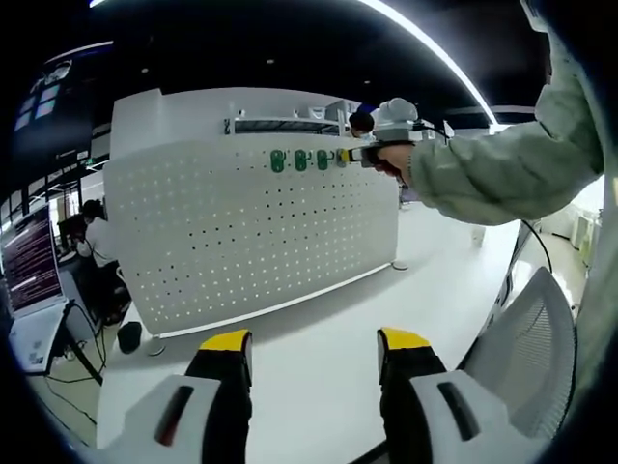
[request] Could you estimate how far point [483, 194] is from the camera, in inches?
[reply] 7.5 in.
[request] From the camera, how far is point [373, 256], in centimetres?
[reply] 56.4 cm.
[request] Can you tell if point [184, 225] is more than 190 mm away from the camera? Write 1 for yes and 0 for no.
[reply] 1
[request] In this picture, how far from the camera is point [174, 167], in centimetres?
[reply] 27.6 cm.
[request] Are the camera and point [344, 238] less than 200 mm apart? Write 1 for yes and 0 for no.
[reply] 0
